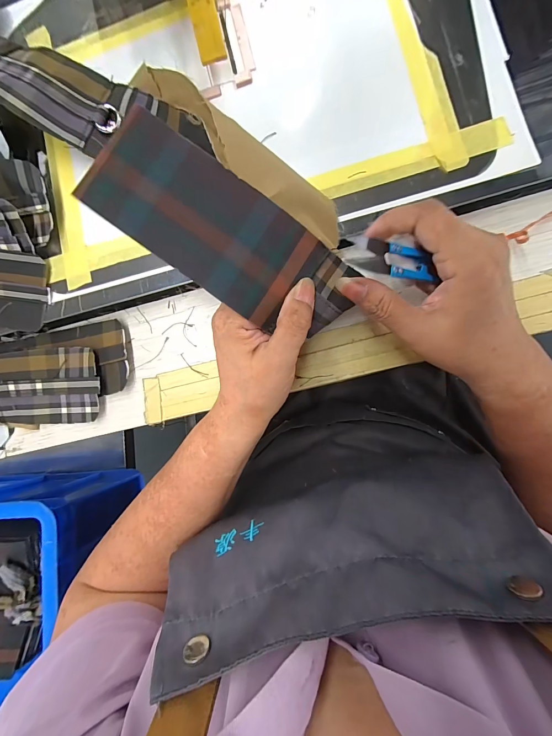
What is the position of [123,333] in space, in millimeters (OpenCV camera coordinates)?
(-142, -32, 289)

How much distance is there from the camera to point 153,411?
29.0cm

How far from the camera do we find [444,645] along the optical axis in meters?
0.148

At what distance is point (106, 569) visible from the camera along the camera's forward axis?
254 mm

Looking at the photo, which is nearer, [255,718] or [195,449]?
[255,718]

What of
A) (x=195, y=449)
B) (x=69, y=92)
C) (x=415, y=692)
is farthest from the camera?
(x=69, y=92)

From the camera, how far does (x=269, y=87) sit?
0.274 m

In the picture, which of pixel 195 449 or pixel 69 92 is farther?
pixel 69 92

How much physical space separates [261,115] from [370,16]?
0.392 feet

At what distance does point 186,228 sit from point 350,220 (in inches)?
5.36

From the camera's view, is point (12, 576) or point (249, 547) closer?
point (249, 547)

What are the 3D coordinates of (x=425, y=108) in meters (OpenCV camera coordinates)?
(0.121, -0.210, 0.251)

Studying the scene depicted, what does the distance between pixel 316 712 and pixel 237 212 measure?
277 millimetres

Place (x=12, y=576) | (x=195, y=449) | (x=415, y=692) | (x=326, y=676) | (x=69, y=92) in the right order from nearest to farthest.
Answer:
1. (x=415, y=692)
2. (x=326, y=676)
3. (x=195, y=449)
4. (x=69, y=92)
5. (x=12, y=576)

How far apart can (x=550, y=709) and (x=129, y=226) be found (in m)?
0.315

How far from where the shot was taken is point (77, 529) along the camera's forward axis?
391 mm

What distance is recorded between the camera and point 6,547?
1.166 feet

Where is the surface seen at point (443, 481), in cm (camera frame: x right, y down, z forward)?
(12.3, 8.3, 22.8)

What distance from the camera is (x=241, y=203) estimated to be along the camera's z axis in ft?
0.647

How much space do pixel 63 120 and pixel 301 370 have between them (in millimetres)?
296

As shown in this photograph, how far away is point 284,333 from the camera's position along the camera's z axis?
0.649 ft

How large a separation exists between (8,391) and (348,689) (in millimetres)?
353

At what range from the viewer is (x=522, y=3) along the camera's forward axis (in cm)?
26.8
